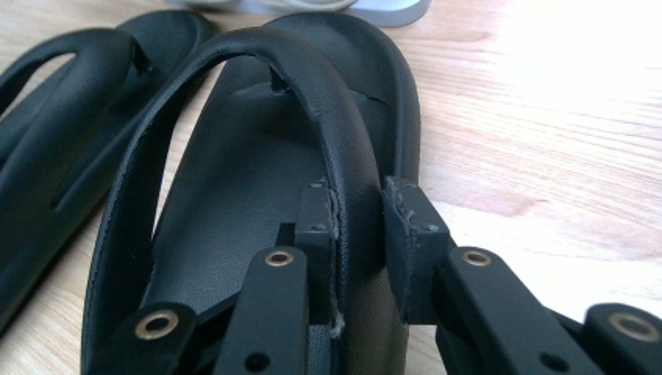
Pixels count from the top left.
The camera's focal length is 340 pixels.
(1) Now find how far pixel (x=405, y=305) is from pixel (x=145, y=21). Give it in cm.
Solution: 28.4 centimetres
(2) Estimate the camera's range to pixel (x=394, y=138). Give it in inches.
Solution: 5.6 inches
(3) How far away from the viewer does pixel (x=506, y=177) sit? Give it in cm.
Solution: 16.2 centimetres
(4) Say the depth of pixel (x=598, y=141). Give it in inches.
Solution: 6.3 inches
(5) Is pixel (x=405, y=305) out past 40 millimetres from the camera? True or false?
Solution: True
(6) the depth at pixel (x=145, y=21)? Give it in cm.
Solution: 25.7 centimetres
